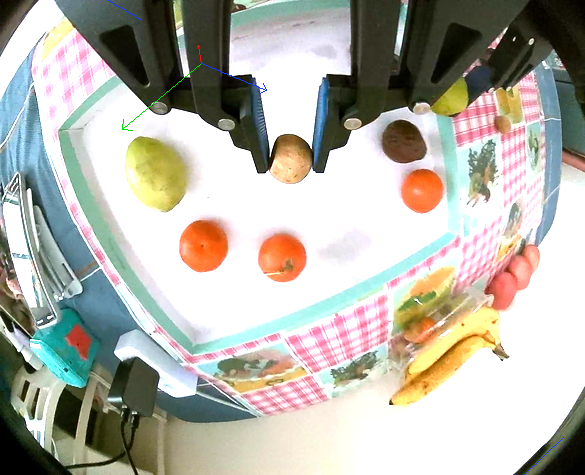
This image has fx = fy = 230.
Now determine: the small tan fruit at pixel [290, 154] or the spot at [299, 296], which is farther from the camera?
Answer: the spot at [299, 296]
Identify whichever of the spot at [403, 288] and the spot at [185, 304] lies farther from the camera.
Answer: the spot at [403, 288]
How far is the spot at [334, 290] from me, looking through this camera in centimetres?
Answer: approximately 19.5 cm
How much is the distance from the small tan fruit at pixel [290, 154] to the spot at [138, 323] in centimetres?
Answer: approximately 22.7 cm
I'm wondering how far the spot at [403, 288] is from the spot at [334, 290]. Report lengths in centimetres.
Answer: approximately 9.7 cm
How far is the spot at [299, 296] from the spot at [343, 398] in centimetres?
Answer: approximately 29.6 cm
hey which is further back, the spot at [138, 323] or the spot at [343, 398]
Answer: the spot at [343, 398]
